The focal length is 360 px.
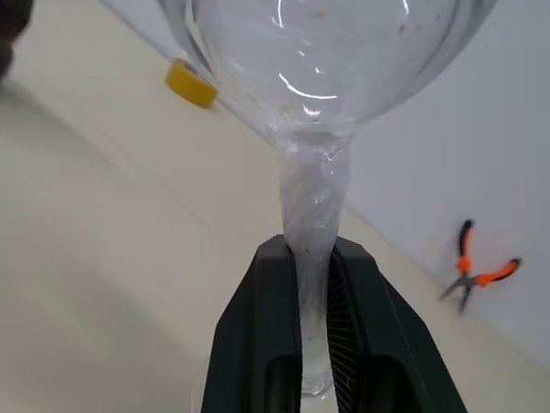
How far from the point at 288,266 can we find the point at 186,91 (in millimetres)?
566

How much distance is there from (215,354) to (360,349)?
25 millimetres

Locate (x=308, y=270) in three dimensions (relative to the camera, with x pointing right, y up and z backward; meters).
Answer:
(0.008, -0.015, -0.083)

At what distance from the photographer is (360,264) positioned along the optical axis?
0.249 ft

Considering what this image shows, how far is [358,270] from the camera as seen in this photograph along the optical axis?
0.244 feet

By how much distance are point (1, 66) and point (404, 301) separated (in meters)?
0.308

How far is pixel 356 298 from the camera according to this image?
0.221 ft

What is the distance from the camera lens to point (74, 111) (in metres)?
0.353

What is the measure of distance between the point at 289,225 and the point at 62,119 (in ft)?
1.066

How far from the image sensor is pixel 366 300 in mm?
67

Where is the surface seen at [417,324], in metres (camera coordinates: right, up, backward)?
(0.026, -0.021, -0.065)

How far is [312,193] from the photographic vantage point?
0.263 ft

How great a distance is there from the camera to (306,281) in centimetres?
8.3

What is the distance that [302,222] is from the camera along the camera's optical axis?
82mm

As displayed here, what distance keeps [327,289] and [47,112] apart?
0.335 meters

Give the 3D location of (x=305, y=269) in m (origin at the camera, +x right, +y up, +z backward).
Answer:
(0.007, -0.014, -0.082)

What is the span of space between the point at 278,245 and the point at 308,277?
1.0 cm

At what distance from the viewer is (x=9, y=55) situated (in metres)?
0.250
